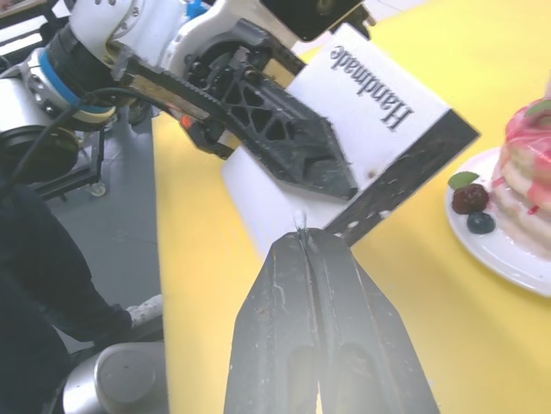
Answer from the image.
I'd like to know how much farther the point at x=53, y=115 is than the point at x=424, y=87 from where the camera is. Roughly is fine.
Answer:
The extra depth of the point at x=53, y=115 over the point at x=424, y=87 is 16 centimetres.
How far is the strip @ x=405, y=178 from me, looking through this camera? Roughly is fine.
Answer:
The estimated depth of the strip @ x=405, y=178 from the camera is 9 centimetres.
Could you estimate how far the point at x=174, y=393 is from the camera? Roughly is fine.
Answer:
From the viewpoint of this photo, the point at x=174, y=393 is 18 centimetres away.
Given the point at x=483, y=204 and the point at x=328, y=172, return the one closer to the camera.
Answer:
Of the point at x=483, y=204 and the point at x=328, y=172, the shallower in depth is the point at x=328, y=172.
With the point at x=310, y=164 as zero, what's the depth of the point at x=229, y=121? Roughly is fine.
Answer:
Behind the point at x=310, y=164, at a greater camera distance, sits the point at x=229, y=121, by 2 centimetres.
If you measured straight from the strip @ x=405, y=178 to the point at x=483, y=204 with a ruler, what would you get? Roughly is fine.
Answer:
As the crow flies, the strip @ x=405, y=178 to the point at x=483, y=204 is 13 centimetres.
